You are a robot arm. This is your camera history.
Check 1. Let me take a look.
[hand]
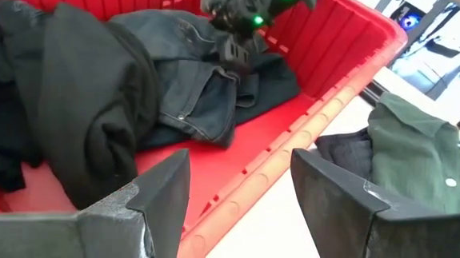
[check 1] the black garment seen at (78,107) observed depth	272 millimeters
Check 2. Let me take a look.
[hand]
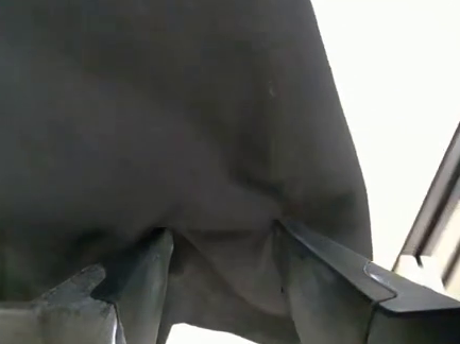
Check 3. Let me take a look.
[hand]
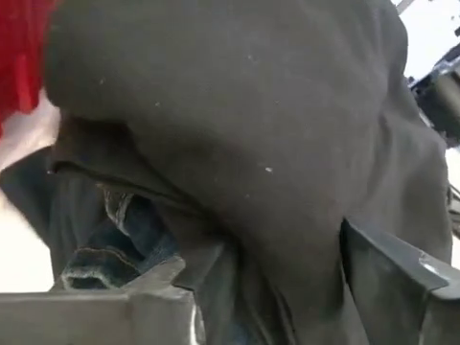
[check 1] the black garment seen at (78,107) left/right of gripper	left
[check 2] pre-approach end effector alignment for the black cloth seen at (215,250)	left 1 millimeter and down 4 millimeters
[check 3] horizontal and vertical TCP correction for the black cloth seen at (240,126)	left 16 millimeters and up 39 millimeters
